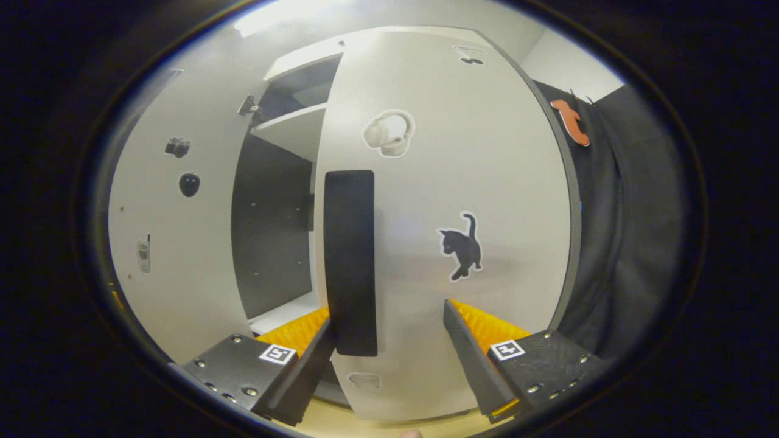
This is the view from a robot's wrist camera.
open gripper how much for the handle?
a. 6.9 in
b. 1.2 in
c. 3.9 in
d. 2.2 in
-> b
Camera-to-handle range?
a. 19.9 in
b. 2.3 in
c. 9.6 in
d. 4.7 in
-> d
